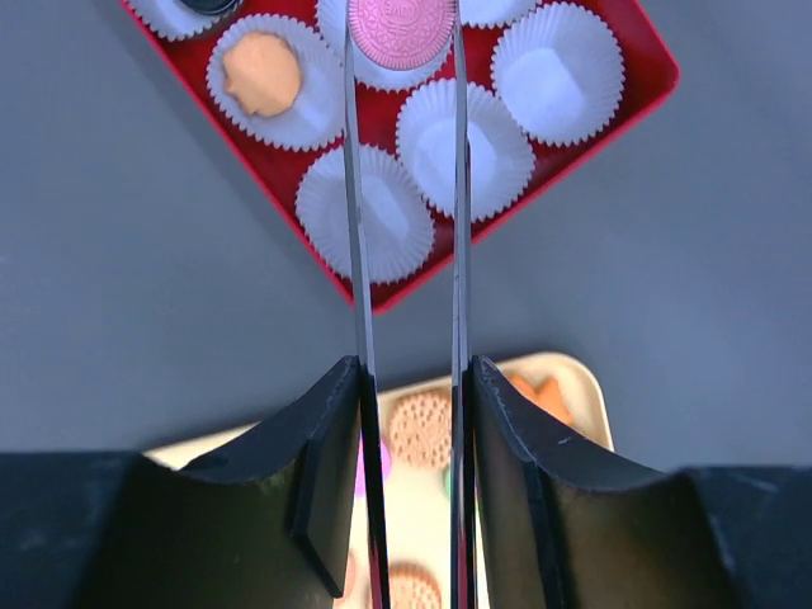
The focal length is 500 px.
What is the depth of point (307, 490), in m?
0.077
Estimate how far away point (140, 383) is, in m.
0.300
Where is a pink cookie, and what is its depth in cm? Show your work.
Location: (402, 29)
Edges: (353, 35), (451, 35)
Size in pixels = 451 - 353 = 98 px
Physical size ≈ 5.5 cm
Depth = focal length × physical size / size in pixels = 500 × 5.5 / 98 = 28.1 cm
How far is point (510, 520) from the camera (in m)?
0.084
